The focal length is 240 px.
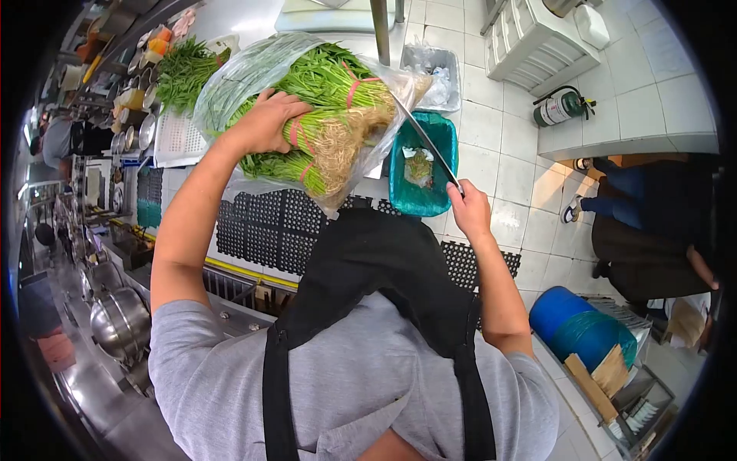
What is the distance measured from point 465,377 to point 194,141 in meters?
0.98

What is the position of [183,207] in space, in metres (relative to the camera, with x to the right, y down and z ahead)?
(-0.278, -0.030, 0.272)

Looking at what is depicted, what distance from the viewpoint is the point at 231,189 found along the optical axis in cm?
49.0

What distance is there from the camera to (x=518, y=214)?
1.38m

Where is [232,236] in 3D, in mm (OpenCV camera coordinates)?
(-1058, 75, 1607)

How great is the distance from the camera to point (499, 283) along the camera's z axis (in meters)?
0.41

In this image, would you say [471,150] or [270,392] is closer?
[270,392]

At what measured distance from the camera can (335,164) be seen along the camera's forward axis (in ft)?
1.37

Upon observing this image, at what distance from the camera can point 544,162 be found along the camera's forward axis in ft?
4.28

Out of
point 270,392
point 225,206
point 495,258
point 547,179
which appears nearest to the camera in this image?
point 270,392

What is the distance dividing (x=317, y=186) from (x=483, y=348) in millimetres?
456

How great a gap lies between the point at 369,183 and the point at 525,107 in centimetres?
130.0

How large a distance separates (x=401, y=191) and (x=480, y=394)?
979mm

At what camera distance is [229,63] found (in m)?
0.38

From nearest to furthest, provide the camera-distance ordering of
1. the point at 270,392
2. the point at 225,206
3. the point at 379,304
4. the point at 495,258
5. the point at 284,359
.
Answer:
the point at 270,392, the point at 284,359, the point at 379,304, the point at 495,258, the point at 225,206

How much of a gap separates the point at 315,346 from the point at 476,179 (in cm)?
147.0

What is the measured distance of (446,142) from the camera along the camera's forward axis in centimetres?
97.1

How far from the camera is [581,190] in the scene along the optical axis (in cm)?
125.7

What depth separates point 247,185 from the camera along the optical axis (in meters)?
0.51

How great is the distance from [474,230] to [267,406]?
46.9cm

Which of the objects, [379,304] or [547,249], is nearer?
[379,304]

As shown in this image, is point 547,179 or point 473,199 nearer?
point 473,199

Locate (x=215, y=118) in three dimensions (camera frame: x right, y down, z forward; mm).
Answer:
(-359, -254, 423)
